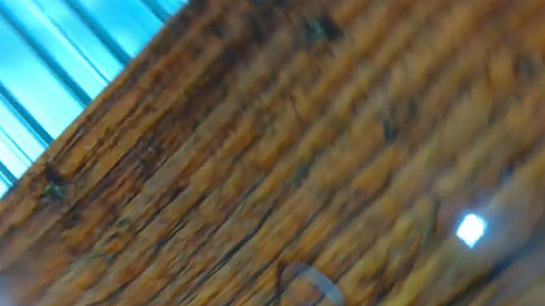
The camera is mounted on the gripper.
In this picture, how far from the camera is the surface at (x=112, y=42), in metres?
0.410 metres.
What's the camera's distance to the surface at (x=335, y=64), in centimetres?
39.0 centimetres.
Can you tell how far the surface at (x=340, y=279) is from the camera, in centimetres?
40.8 centimetres.
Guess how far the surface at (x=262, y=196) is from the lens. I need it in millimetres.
408 millimetres.
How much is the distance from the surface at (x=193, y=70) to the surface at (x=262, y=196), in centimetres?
9.7 centimetres.
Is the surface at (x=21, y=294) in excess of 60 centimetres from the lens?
Nope.
